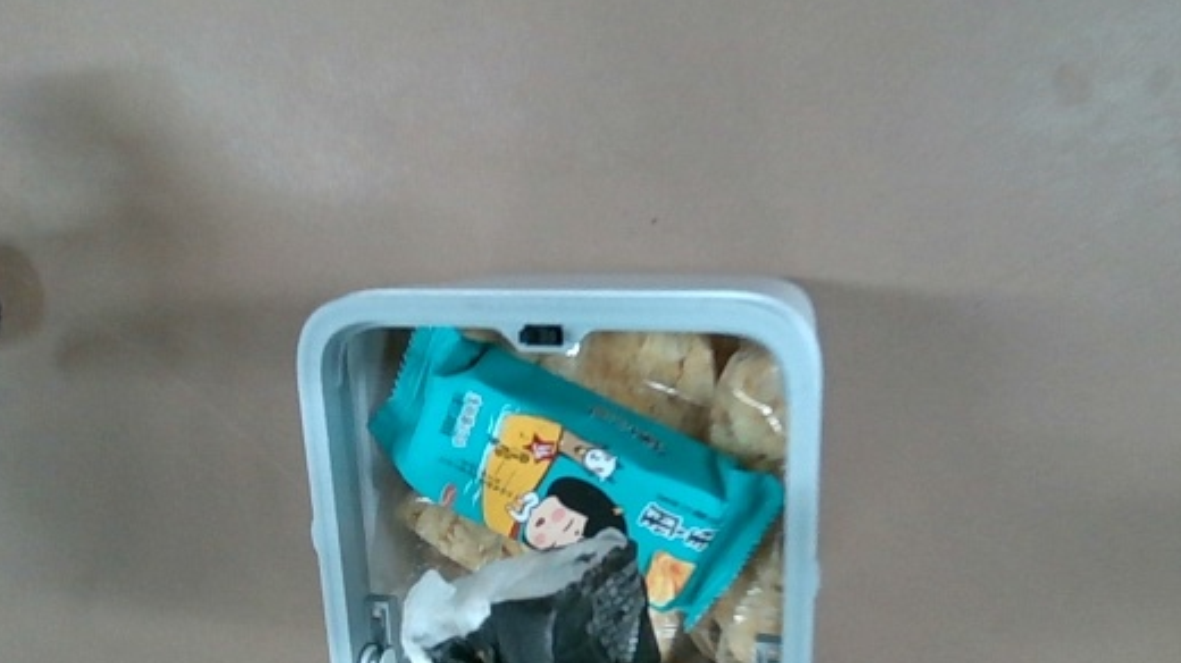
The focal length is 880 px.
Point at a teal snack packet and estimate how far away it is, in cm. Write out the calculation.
Position in the image: (498, 439)
Endpoints: (395, 386), (745, 559)
Span in pixels = √((745 - 395)² + (559 - 386)²) = 390 px
True span ≈ 11.3 cm
Distance from the camera = focal length × true span / span in pixels = 880 × 11.3 / 390 = 25.5 cm
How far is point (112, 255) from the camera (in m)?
0.41
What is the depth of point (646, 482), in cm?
24.5
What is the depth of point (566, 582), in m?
0.15
